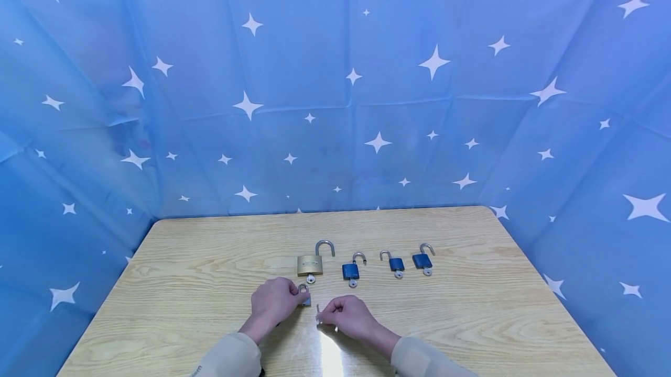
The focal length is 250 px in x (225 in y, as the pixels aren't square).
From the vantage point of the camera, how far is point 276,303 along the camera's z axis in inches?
17.13

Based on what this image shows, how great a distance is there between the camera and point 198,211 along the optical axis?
716mm

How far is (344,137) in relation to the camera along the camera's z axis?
1.873ft

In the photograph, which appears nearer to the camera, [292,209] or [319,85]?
[319,85]

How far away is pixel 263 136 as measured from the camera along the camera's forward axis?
55.7 cm

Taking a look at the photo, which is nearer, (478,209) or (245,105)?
(245,105)

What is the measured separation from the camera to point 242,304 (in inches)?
21.29

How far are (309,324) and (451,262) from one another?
0.366 m

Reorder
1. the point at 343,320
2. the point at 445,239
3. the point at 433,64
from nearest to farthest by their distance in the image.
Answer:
the point at 343,320 < the point at 433,64 < the point at 445,239

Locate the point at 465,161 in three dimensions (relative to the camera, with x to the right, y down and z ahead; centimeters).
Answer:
(35.5, -7.7, 64.1)

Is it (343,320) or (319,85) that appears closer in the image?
(343,320)

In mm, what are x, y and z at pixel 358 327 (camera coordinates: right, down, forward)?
(50, 254, 406)

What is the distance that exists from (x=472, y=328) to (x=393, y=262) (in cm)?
20.1

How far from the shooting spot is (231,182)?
65.1 cm

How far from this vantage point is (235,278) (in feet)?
1.920

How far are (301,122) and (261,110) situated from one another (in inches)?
3.37

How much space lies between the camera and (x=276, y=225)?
0.706 metres

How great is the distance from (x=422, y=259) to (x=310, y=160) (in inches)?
15.08

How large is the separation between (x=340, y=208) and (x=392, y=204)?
0.512 ft

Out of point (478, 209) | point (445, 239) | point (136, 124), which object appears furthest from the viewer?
point (478, 209)

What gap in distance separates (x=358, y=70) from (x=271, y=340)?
604 mm

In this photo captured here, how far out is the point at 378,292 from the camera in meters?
0.550

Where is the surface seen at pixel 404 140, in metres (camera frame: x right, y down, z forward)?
(0.181, -0.126, 0.589)
